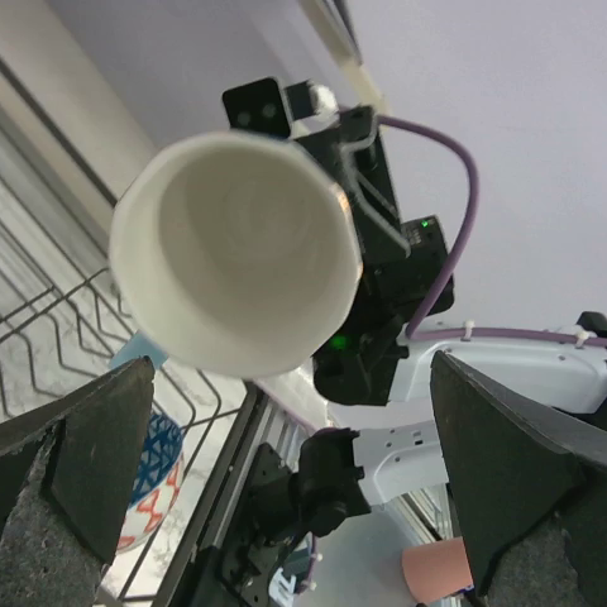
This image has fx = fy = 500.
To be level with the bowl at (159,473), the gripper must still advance 0.040 meters.
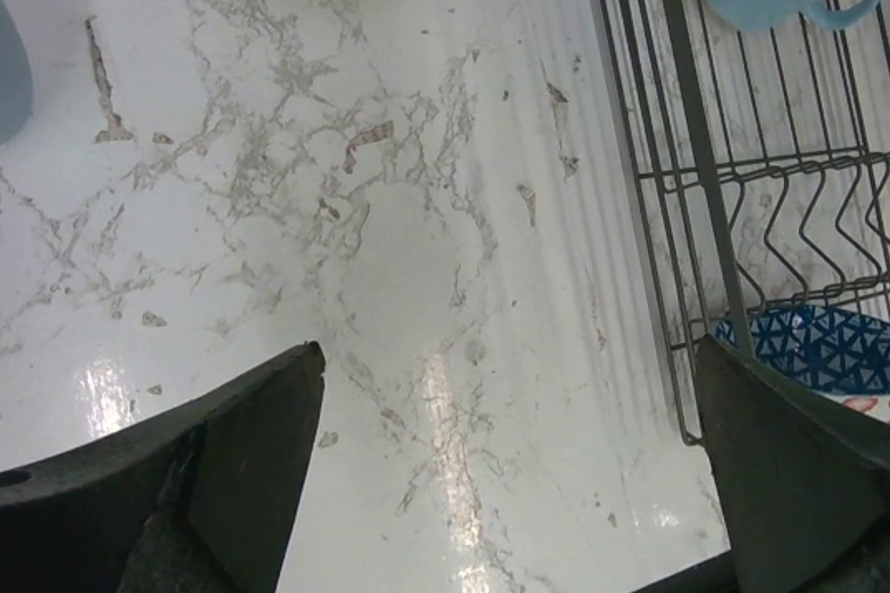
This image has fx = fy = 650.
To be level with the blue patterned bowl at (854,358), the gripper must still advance 0.138 meters.
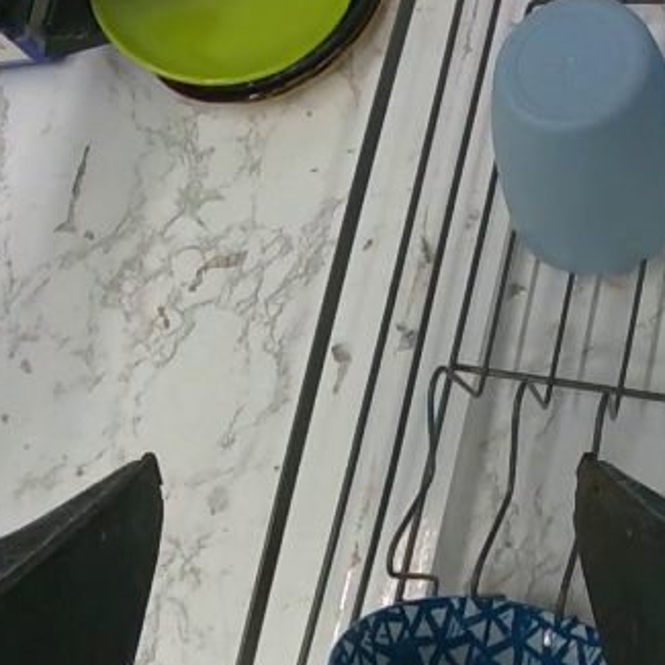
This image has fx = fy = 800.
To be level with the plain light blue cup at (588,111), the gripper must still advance 0.152 meters.
